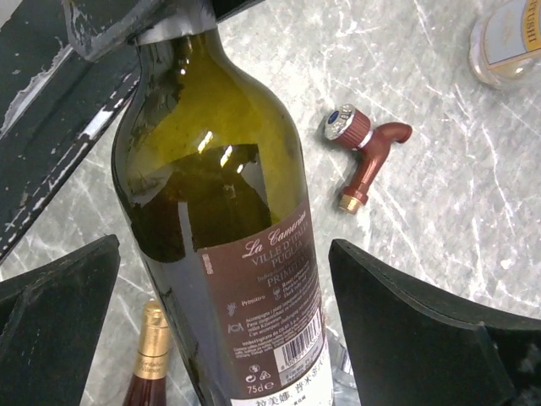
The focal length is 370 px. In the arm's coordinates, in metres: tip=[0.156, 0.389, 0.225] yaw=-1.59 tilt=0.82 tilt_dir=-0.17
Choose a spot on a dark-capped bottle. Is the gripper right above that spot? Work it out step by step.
Dark-capped bottle: pixel (210, 179)
Going straight down, the gripper lands at: (221, 247)
Gap right in the picture ≈ -0.007 m
Gap up in the picture ≈ 0.028 m
Picture right, in the arm's axes = (cos(yaw), sin(yaw)) = (cos(-1.59), sin(-1.59)) = (-0.019, -1.000)
Picture up, in the arm's axes = (-sin(yaw), cos(yaw)) = (1.000, -0.019)
Move = gap right · picture right + gap up · picture up = -0.007 · (-0.019, -1.000) + 0.028 · (1.000, -0.019) = (0.028, 0.006) m
Goal = tip + move = (0.156, 0.389) + (0.028, 0.006) = (0.184, 0.395) m
Distance to move = √(0.028² + 0.006²) = 0.029 m
Lined up (within 0.02 m)? 0.029 ≥ 0.02, so no
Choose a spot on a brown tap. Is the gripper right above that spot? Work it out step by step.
Brown tap: pixel (347, 126)
Going straight down, the gripper lands at: (221, 247)
Gap right in the picture ≈ 0.137 m
Gap up in the picture ≈ 0.076 m
Picture right, in the arm's axes = (cos(yaw), sin(yaw)) = (cos(-1.59), sin(-1.59)) = (-0.019, -1.000)
Picture up, in the arm's axes = (-sin(yaw), cos(yaw)) = (1.000, -0.019)
Move = gap right · picture right + gap up · picture up = 0.137 · (-0.019, -1.000) + 0.076 · (1.000, -0.019) = (0.073, -0.138) m
Goal = tip + move = (0.156, 0.389) + (0.073, -0.138) = (0.229, 0.251) m
Distance to move = √(0.073² + (-0.138)²) = 0.156 m
Lined up (within 0.02 m)? 0.156 ≥ 0.02, so no
